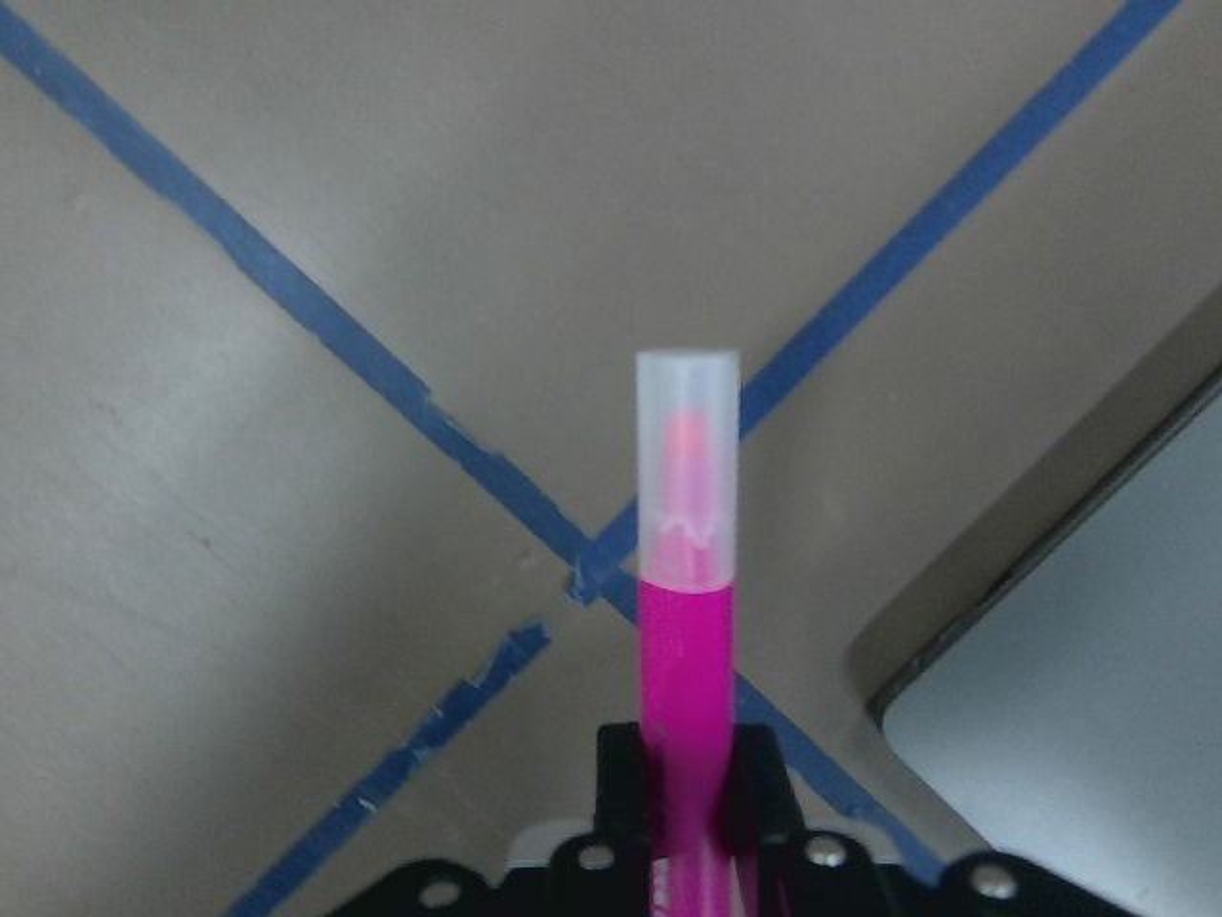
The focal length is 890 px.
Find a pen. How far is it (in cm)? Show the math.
Pixel: (684, 386)
Edge pixels: (642, 634), (732, 634)
Size in the image = 732 - 642 = 90 px
Real size ≈ 1.5 cm
Depth = focal length × real size / size in the image = 890 × 1.5 / 90 = 14.8 cm
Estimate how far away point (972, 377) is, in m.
0.23
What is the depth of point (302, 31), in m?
0.21
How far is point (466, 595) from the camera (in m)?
0.24
